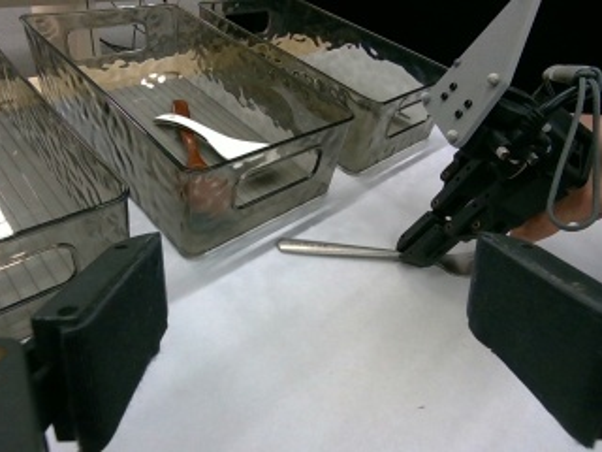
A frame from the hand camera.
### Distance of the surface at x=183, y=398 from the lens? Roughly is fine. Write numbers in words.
Twenty-one centimetres

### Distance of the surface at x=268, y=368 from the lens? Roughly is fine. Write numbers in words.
Twenty-four centimetres

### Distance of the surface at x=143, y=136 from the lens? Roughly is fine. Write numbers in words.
Twenty-five centimetres

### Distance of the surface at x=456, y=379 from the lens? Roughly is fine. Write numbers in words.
Twenty-six centimetres

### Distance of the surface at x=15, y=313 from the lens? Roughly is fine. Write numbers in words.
Twenty centimetres

